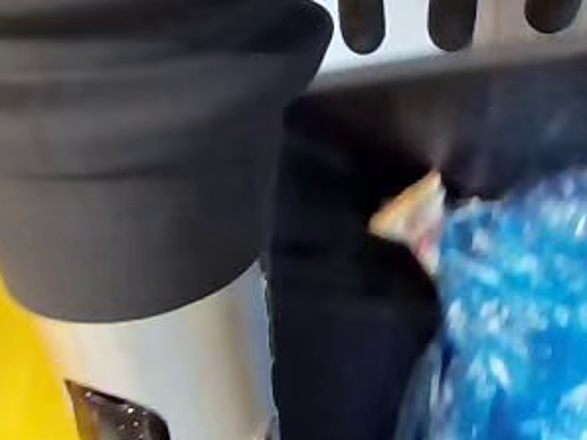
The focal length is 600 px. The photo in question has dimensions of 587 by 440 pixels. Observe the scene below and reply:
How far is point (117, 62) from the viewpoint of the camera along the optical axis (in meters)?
0.048

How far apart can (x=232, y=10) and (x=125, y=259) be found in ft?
0.078

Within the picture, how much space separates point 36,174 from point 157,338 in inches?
0.74

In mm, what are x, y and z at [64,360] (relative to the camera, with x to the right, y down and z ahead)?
(-21, 13, 61)

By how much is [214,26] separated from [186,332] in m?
0.029

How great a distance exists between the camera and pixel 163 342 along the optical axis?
6.0 cm

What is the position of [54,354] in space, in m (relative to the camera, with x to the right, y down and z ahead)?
(-0.023, 0.013, 0.062)

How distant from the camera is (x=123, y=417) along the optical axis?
0.063m

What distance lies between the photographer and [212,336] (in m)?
0.062

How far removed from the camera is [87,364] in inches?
2.37

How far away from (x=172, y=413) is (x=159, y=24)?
3.8 cm

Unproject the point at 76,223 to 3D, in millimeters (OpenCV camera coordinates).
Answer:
(-18, 0, 54)

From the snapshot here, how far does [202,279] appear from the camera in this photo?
5.9 centimetres

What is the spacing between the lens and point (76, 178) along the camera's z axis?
2.02 inches

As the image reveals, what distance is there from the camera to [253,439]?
2.78 inches

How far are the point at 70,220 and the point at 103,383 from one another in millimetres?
17

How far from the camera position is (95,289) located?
0.057m
